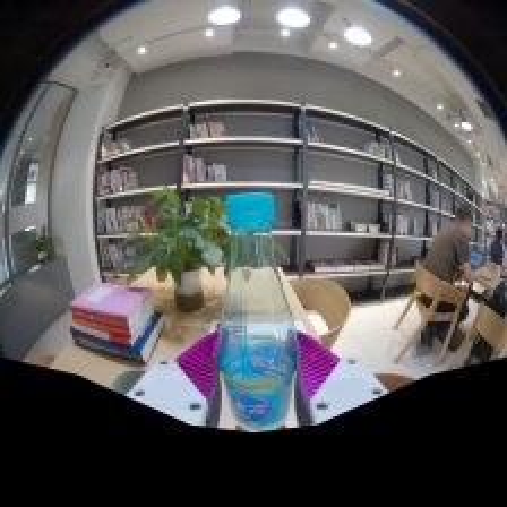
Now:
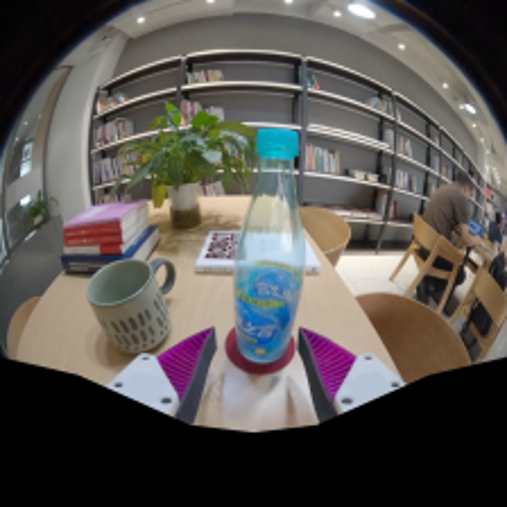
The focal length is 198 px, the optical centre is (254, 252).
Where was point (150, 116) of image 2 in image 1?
[154, 170]
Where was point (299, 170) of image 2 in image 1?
[302, 230]
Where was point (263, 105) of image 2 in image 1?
[264, 161]
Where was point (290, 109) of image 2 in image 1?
[291, 165]
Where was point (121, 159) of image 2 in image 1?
[125, 212]
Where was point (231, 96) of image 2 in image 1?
[233, 152]
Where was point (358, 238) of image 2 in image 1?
[362, 290]
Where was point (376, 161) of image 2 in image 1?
[377, 210]
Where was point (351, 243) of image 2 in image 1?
[355, 296]
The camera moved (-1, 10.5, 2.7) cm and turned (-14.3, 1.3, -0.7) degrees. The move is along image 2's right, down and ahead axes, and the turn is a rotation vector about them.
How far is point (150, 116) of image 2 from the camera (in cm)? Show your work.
Same point in image 1: (154, 170)
Lens distortion: too large to triangulate
Depth by eye ≈ 144.0 cm
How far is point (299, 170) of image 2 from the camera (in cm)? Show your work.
Same point in image 1: (302, 230)
Lens distortion: too large to triangulate
Depth by eye ≈ 155.5 cm
